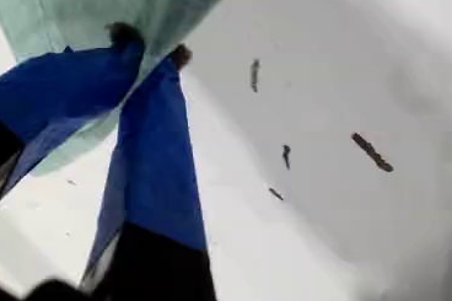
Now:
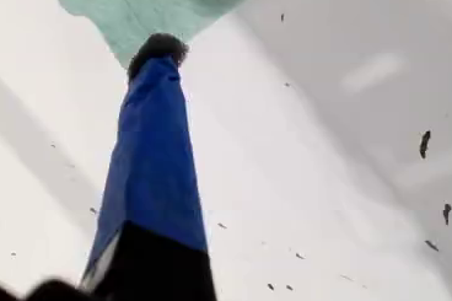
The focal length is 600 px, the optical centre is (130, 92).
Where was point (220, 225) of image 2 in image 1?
[77, 182]
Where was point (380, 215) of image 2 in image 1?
[224, 162]
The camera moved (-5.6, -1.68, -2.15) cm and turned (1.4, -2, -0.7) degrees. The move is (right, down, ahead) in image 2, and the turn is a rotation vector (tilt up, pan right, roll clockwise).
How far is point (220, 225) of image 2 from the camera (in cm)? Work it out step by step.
Match in image 1: (77, 182)
Lens distortion: small
Without the rotation = (77, 182) rotated by (-1.4, 2, 0.7) degrees = (97, 196)
Disparity in x = 97 − 220 = -123 px
Pixels from centre = 97 − 130 = -33 px
Depth = (focal length × move right − pixels from centre × move ahead) / disparity = (600 × (-5.6) − (-33) × (-2.15)) / (-123) = (-3360 − 70.95) / (-123) = -3430.95 / (-123) = 27.9 cm
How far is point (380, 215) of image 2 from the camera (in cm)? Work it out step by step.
Match in image 1: (224, 162)
Lens distortion: small
Without the rotation = (224, 162) rotated by (-1.4, 2, 0.7) degrees = (245, 179)
Disparity in x = 245 − 380 = -135 px
Pixels from centre = 245 − 130 = 115 px
Depth = (focal length × move right − pixels from centre × move ahead) / disparity = (600 × (-5.6) − 115 × (-2.15)) / (-135) = (-3360 − (-247.25)) / (-135) = -3112.75 / (-135) = 23.1 cm
